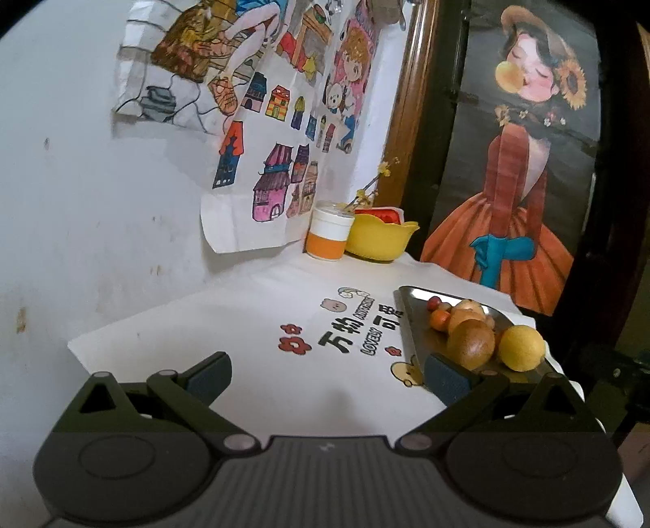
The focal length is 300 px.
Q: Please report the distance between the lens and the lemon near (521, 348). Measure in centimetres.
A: 29.1 centimeters.
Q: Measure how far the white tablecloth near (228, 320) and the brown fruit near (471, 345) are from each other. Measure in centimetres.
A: 24.5 centimeters.
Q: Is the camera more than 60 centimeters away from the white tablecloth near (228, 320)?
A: No.
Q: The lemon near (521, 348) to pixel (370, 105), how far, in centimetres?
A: 73.3 centimeters.
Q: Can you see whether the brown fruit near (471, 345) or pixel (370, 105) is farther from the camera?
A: Pixel (370, 105).
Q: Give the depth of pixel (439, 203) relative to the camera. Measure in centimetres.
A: 95.9 centimeters.
